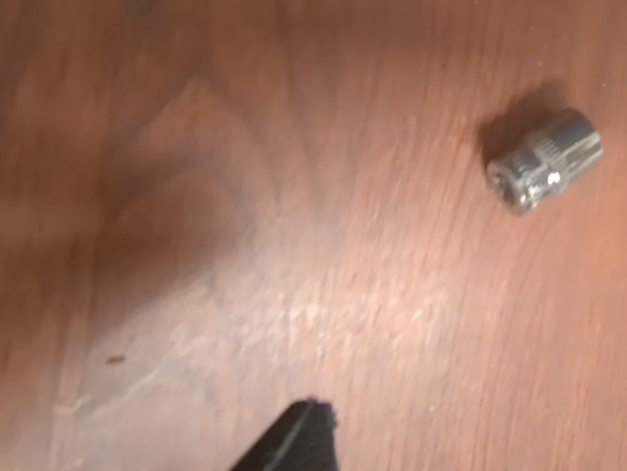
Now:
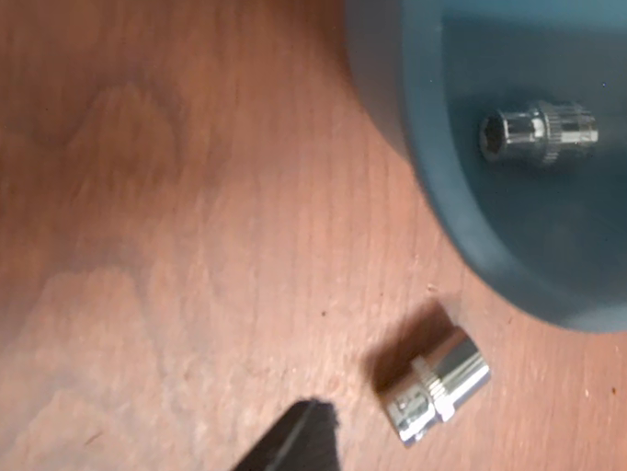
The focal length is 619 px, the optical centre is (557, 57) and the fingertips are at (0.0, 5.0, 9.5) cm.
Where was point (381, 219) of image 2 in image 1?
out of view
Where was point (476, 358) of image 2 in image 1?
[592, 138]
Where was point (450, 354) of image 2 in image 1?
[563, 132]
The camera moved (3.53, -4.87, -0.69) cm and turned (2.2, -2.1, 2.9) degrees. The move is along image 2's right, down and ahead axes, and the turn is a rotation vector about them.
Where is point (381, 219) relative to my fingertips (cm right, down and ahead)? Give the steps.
Match in image 1: out of view, so can't triangulate
Estimated depth ≈ 15.3 cm
Right of the camera ≈ -4.4 cm
Down from the camera ≈ 3.7 cm
From the fingertips = (right, down, depth) - fingertips = (-4.4, 3.7, 15.3) - (0.0, 5.0, 9.5) = (-4.4, -1.3, 5.8) cm
Would closing now pinch that exact spot? no
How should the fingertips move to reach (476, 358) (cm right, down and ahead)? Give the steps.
Match in image 1: (592, 138)
Lens distortion: small
Without the rotation = (592, 138) rotated by (-2.2, 2.1, -2.9) degrees = (620, 160)
Parallax in y = 160 - 358 = -198 px
Pixels from centre = 160 - 57 = 103 px
Depth = (focal length × move down - pixels from centre × move ahead) / parallax = (619 × (-4.87) - 103 × (-0.69)) / (-198) = (-3014.53 - (-71.07)) / (-198) = -2943.46 / (-198) = 14.9 cm
Right of the camera ≈ -1.9 cm
Down from the camera ≈ 6.7 cm
From the fingertips = (right, down, depth) - fingertips = (-1.9, 6.7, 14.9) - (0.0, 5.0, 9.5) = (-1.9, 1.7, 5.4) cm
Would closing now pinch that exact spot? no
